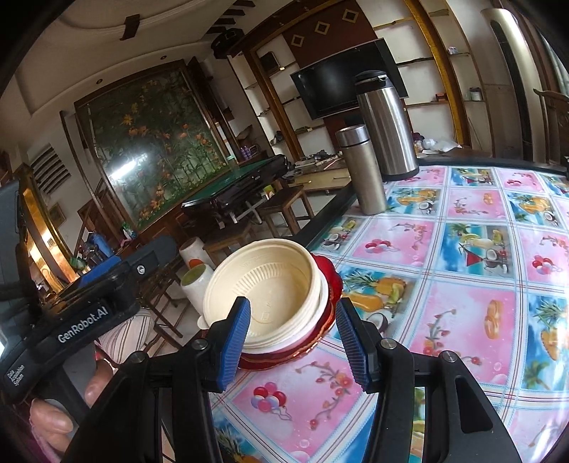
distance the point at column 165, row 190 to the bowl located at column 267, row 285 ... 2.9m.
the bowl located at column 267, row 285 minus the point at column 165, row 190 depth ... -2.3m.
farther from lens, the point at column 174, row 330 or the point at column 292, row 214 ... The point at column 292, row 214.
